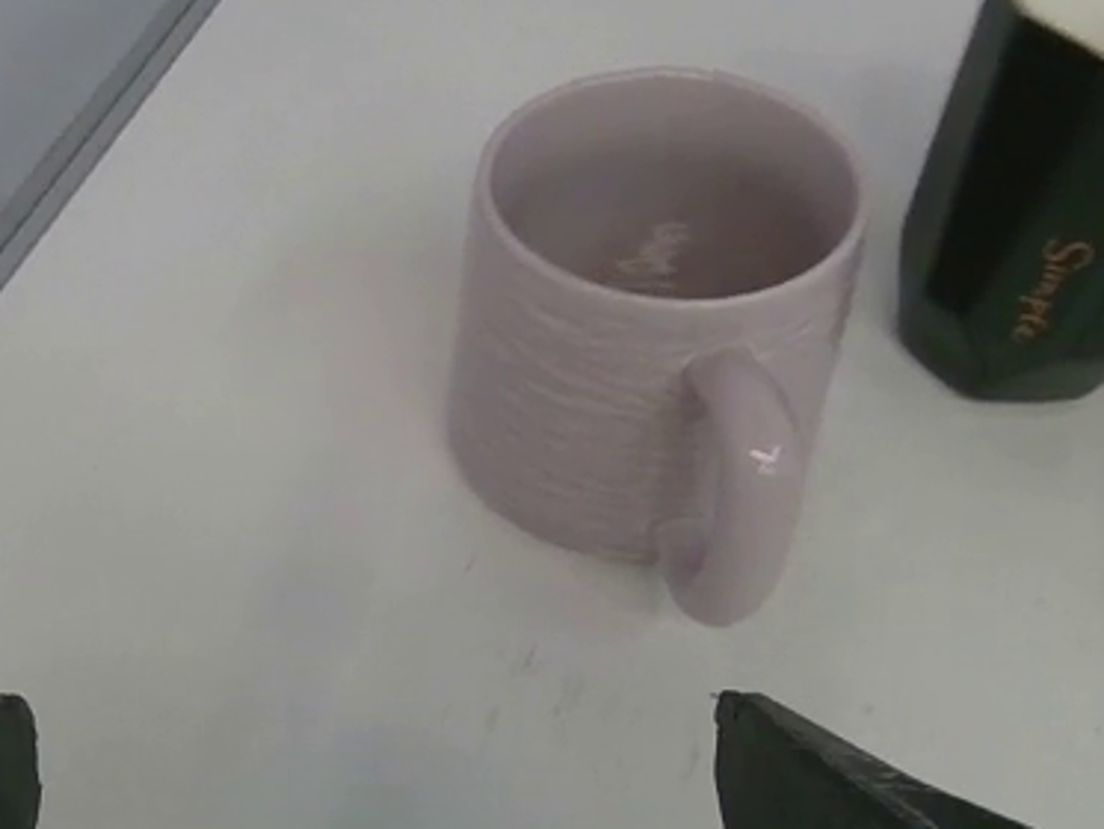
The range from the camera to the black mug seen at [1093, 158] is 10 inches.
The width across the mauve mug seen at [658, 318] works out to 4 inches.
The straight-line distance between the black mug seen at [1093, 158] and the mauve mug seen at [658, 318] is 4 inches.
